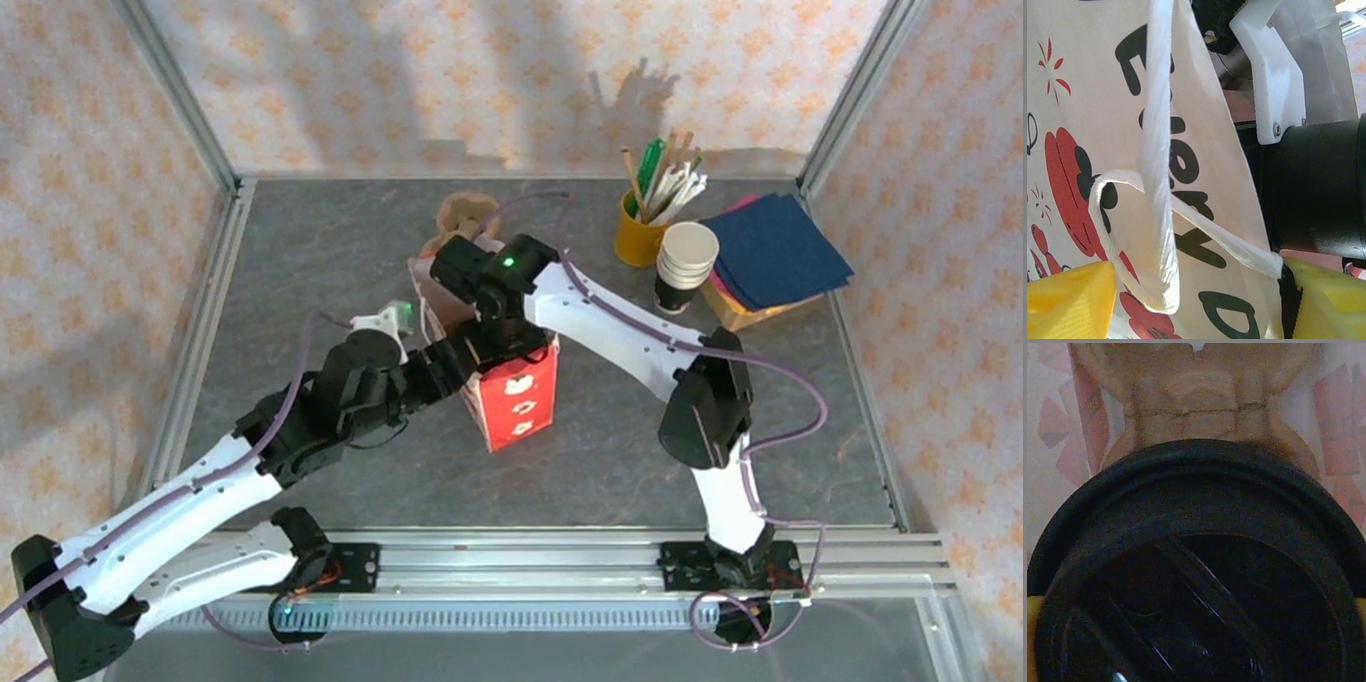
### What depth does the camera see the black lid at (1177, 574) at in metres? Round it. Leave out the unit.
0.08

### Should the gripper go up or down in the onboard camera view so it's aimed squarely at the black lid at (1177, 574)?
up

